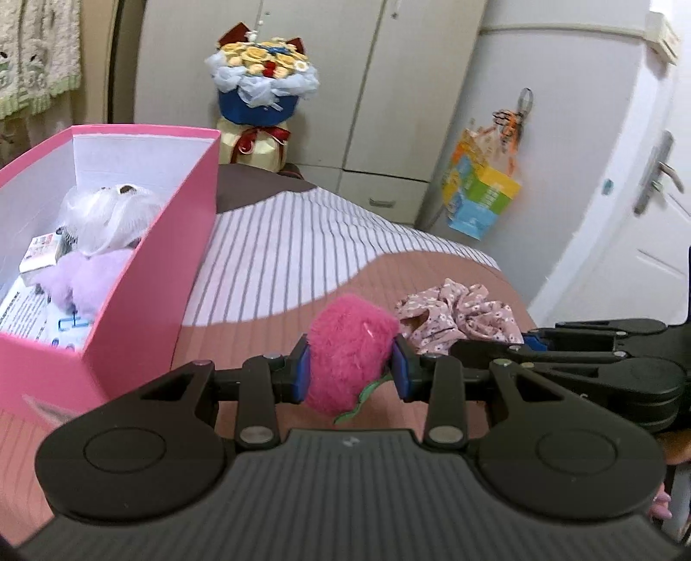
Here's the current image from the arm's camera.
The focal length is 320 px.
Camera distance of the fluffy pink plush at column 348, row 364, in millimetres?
The fluffy pink plush at column 348, row 364 sits about 125 mm away.
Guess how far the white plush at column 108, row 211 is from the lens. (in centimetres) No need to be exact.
Roughly 18 cm.
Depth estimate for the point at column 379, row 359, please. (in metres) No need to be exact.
It's 0.13 m away.
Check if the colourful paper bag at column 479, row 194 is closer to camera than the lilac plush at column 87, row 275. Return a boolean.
false
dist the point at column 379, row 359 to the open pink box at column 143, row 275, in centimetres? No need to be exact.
Around 12 cm, point to point.
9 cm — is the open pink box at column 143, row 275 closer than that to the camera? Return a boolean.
false
